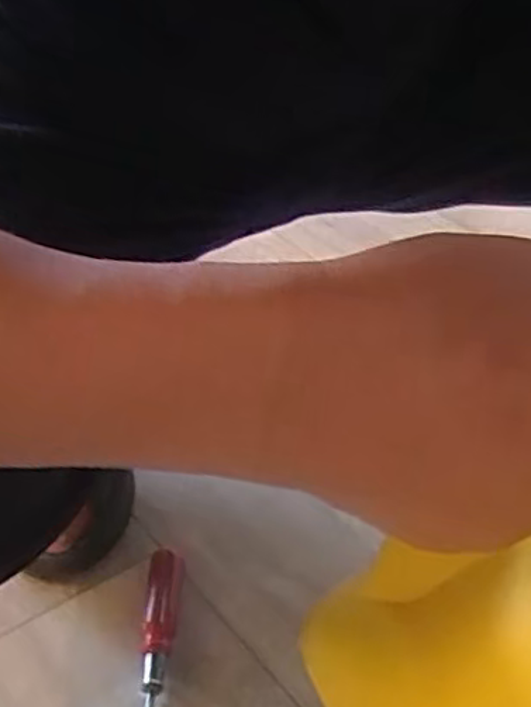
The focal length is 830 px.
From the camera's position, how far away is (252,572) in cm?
63.4

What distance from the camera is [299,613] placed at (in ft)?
1.995

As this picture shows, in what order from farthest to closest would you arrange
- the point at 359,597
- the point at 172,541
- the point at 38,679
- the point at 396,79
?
the point at 172,541, the point at 38,679, the point at 396,79, the point at 359,597

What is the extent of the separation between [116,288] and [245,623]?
0.455 meters

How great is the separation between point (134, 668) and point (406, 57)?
0.419 m

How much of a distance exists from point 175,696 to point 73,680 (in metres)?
0.072

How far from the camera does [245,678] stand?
0.561m

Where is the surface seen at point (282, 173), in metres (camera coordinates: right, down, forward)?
(0.009, -0.096, 0.454)

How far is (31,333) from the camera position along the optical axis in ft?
0.639

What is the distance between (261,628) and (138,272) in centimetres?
45.8

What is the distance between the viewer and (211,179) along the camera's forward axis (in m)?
0.438

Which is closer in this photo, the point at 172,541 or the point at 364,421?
the point at 364,421

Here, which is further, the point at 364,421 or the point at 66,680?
the point at 66,680

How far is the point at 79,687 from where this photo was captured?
1.793ft

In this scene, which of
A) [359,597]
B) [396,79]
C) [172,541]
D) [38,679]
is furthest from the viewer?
[172,541]

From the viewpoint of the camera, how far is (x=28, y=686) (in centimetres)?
54.5

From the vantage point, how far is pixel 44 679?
21.64 inches

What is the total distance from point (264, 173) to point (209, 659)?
333mm

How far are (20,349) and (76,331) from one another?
0.57 inches

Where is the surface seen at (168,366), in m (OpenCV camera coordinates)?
(-0.022, 0.003, 0.187)

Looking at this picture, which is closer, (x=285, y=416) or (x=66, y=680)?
(x=285, y=416)

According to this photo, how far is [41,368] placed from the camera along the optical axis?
0.631 ft

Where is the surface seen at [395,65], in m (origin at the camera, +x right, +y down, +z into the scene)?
(0.066, -0.146, 0.438)
